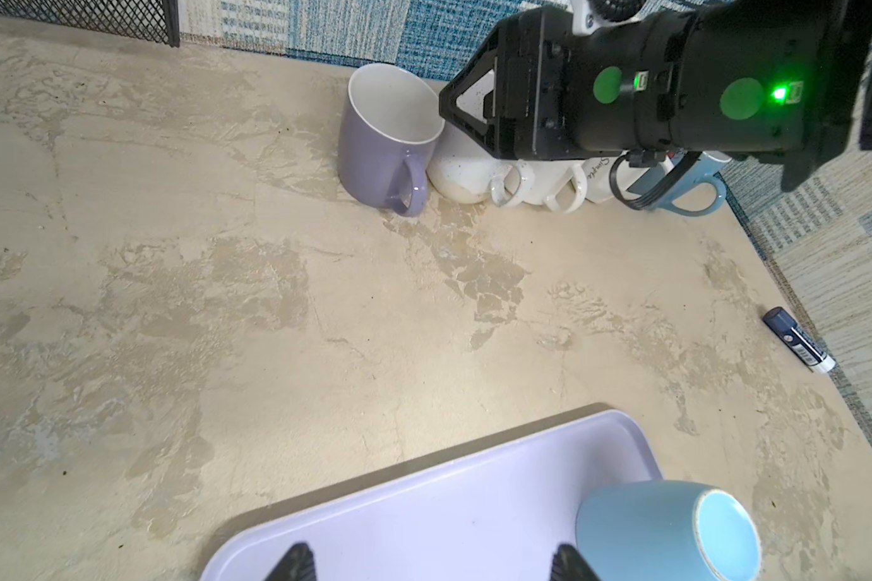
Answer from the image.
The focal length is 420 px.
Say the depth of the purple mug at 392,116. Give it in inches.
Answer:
16.3 in
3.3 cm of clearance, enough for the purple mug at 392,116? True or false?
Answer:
False
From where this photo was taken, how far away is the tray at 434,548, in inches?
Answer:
12.1 in
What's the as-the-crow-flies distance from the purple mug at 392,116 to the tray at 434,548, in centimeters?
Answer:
35.9 cm
